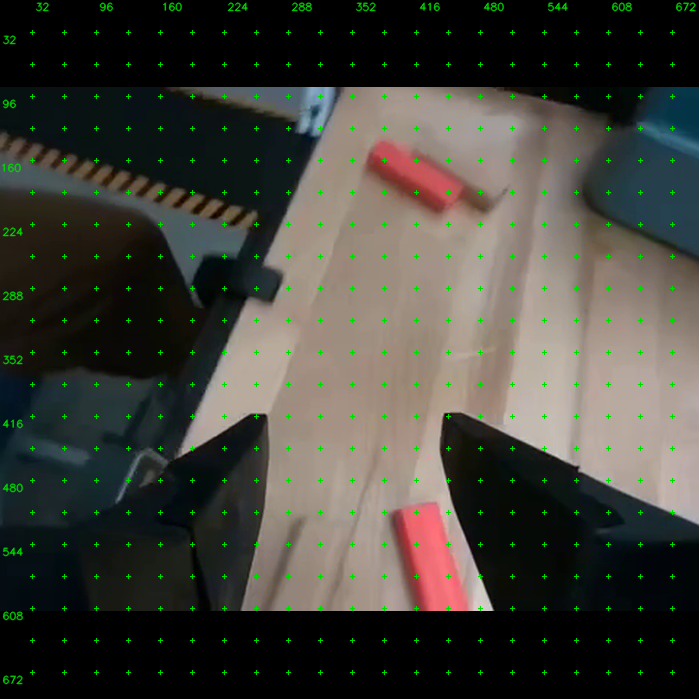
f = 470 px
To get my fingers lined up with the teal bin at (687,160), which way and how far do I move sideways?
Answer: My estimate is 0.220 metres to the right.
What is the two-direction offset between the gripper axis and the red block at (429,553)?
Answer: Roughly 0.052 metres to the right and 0.133 metres down.
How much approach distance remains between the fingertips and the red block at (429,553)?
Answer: About 0.099 metres along the axis.
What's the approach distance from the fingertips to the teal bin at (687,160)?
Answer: 0.213 metres ahead.
